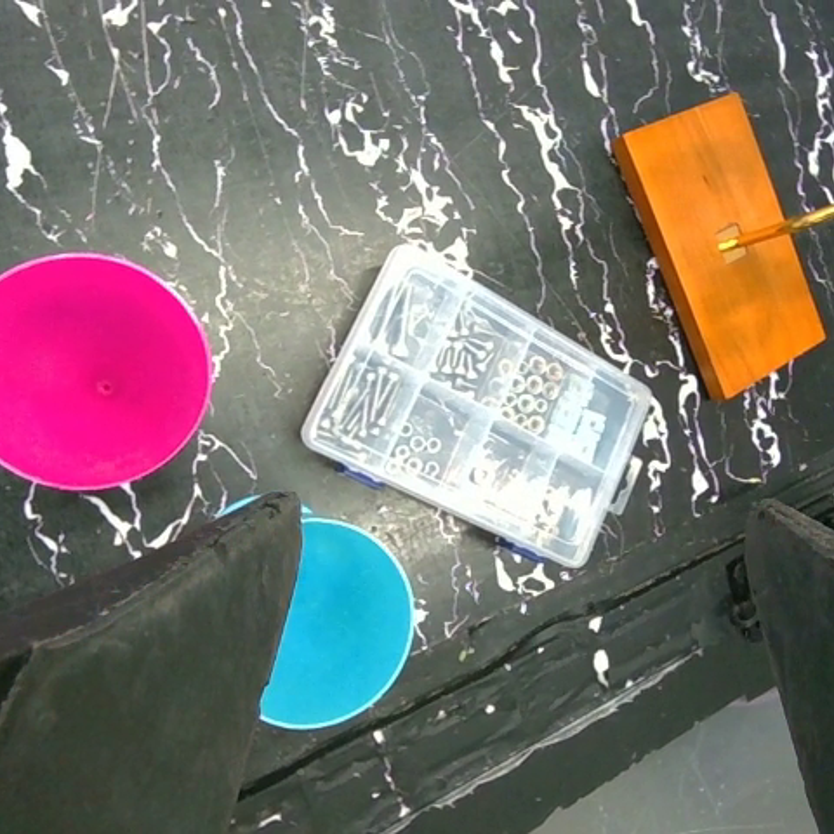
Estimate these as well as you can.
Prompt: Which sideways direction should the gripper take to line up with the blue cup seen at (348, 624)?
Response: Left

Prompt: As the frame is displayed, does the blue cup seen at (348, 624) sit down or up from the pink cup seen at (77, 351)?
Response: Down

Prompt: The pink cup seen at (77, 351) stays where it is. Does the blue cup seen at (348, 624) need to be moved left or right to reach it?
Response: Left

